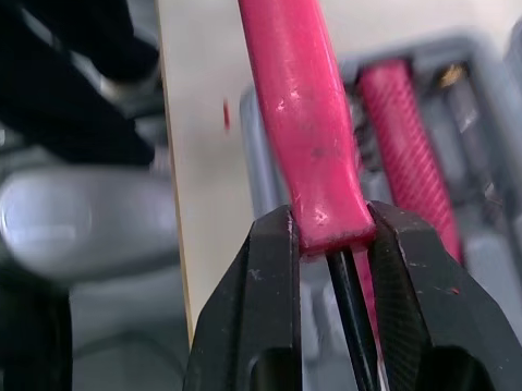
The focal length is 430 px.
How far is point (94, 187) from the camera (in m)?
0.33
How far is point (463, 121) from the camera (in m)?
0.19
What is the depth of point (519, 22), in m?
0.19
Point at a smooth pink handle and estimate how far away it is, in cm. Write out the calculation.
Pixel: (304, 106)
Edges: (258, 101), (341, 81)
Span in pixels = sqrt((341 - 258)^2 + (101 - 81)^2) = 85 px
True span ≈ 2.1 cm
Depth = focal length * true span / span in pixels = 430 * 2.1 / 85 = 10.6 cm
